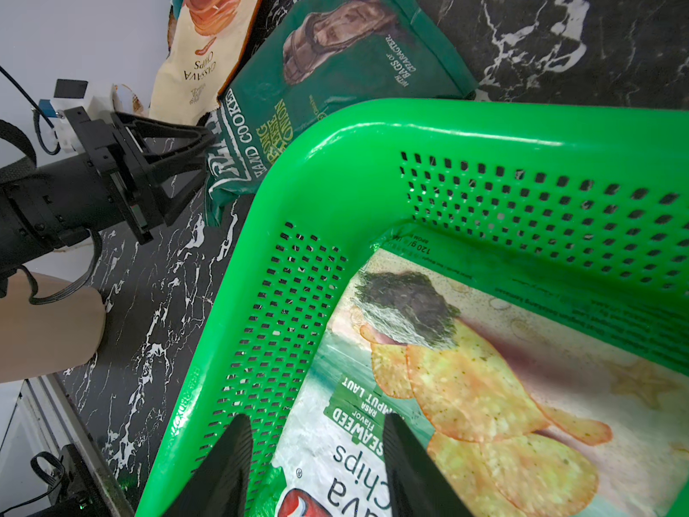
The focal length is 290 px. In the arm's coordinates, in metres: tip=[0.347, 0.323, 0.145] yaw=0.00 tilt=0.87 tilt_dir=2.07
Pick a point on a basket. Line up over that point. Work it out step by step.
Basket: at (592, 198)
Going straight down, the gripper lands at: (401, 389)
Error right in the image ≈ 0.094 m
Error up in the image ≈ 0.077 m
Image right, in the arm's axes = (cos(yaw), sin(yaw)) = (cos(0.00), sin(0.00)) = (1.000, 0.000)
Image up, in the arm's axes = (-sin(yaw), cos(yaw)) = (0.000, 1.000)
Move = error right * image right + error up * image up = 0.094 * (1.000, 0.000) + 0.077 * (0.000, 1.000) = (0.094, 0.077) m
Goal = tip + move = (0.347, 0.323) + (0.094, 0.077) = (0.441, 0.400) m
Distance to move = sqrt(0.094^2 + 0.077^2) = 0.122 m
Lined up already (within 0.02 m)? 0.122 >= 0.02, so no
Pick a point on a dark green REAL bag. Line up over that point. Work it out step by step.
Dark green REAL bag: at (348, 52)
Going straight down, the gripper lands at: (401, 389)
Error right in the image ≈ -0.026 m
Error up in the image ≈ 0.260 m
Image right, in the arm's axes = (cos(yaw), sin(yaw)) = (cos(0.00), sin(0.00)) = (1.000, 0.000)
Image up, in the arm's axes = (-sin(yaw), cos(yaw)) = (0.000, 1.000)
Move = error right * image right + error up * image up = -0.026 * (1.000, 0.000) + 0.260 * (0.000, 1.000) = (-0.026, 0.260) m
Goal = tip + move = (0.347, 0.323) + (-0.026, 0.260) = (0.321, 0.583) m
Distance to move = sqrt((-0.026)^2 + 0.260^2) = 0.261 m
Lined up already (within 0.02 m)? 0.261 >= 0.02, so no
